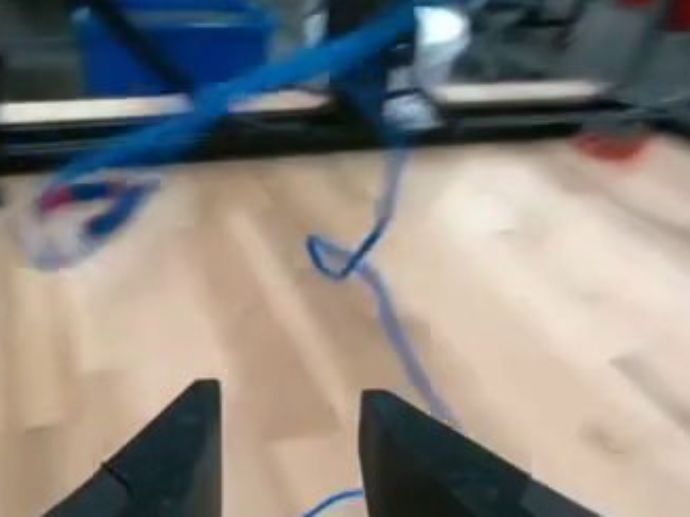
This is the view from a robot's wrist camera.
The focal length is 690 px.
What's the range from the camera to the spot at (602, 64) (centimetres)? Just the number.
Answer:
393.3
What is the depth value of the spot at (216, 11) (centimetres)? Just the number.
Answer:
203.2
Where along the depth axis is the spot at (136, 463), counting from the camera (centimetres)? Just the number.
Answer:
7.2
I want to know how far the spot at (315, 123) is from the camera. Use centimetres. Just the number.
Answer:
67.5
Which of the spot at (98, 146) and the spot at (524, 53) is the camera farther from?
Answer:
spot at (524, 53)
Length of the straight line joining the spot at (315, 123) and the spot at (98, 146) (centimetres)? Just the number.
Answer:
21.1
